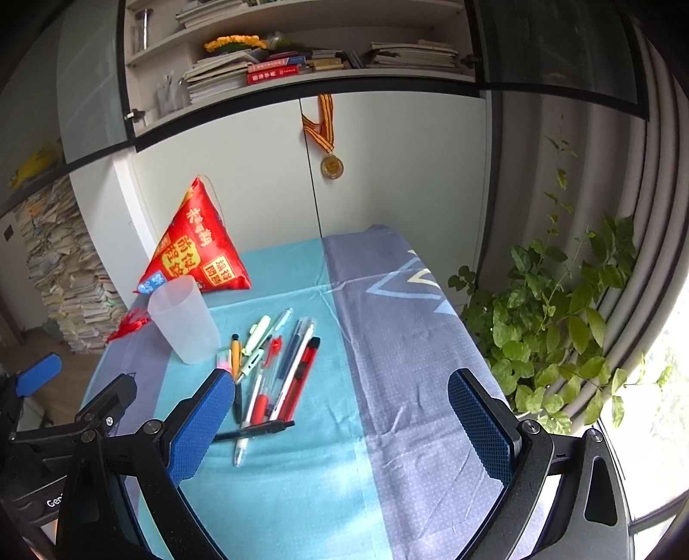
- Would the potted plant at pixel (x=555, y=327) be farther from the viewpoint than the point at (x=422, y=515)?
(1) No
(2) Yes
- (2) Yes
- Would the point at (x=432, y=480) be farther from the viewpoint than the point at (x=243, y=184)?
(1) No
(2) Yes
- (1) No
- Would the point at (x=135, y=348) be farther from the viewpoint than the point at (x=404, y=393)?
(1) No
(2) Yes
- (2) Yes
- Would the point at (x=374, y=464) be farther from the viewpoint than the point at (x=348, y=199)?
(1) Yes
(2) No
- (2) No
